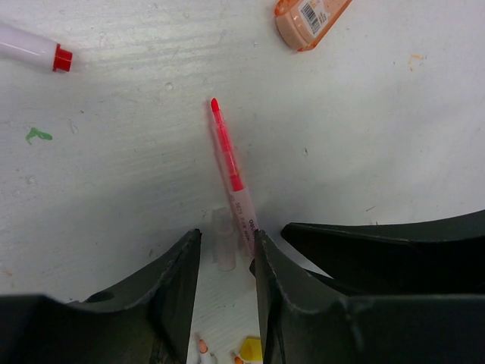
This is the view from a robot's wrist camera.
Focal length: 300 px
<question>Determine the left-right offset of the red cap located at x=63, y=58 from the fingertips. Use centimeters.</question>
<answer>left by 5 cm</answer>
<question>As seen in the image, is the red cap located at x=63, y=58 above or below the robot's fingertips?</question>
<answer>above</answer>
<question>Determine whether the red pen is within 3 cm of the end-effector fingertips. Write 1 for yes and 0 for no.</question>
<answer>1</answer>
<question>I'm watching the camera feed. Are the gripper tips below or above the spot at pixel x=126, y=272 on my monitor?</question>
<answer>above</answer>
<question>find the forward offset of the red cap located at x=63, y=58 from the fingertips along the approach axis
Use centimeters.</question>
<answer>2 cm</answer>
